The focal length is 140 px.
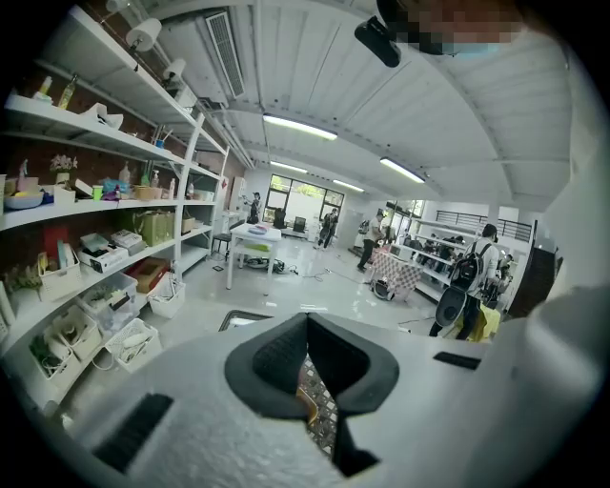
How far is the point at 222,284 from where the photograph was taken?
5.758 ft

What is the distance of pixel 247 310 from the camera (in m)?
1.448

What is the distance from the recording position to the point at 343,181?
460.1 cm

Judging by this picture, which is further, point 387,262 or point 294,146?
point 294,146

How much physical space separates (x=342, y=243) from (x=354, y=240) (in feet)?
1.504

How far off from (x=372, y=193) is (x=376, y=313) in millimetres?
4195

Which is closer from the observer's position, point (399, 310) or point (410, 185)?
point (399, 310)

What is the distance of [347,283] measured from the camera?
275.6 cm

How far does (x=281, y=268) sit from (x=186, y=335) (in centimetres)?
184.5

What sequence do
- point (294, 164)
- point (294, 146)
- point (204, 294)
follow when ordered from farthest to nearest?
1. point (294, 164)
2. point (294, 146)
3. point (204, 294)

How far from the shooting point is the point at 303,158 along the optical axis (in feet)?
13.118

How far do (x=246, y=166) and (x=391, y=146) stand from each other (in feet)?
15.294

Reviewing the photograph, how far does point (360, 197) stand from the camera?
4.782 metres

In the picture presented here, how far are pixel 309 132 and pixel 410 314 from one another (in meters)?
4.062

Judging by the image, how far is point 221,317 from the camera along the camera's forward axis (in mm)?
1226

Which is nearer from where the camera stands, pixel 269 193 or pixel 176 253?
pixel 176 253

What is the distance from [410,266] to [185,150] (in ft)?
14.029

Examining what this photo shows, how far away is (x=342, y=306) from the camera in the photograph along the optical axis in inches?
77.41

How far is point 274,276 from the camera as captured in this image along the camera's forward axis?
237.2 cm

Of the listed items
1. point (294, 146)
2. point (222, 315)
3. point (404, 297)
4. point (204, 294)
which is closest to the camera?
point (222, 315)

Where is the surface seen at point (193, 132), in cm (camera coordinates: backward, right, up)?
(-103.8, -115.2, 115.1)

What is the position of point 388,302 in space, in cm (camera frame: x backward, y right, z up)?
(-231.1, 152.4, -106.8)

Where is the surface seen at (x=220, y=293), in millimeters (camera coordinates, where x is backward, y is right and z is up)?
(-1579, -1034, -603)
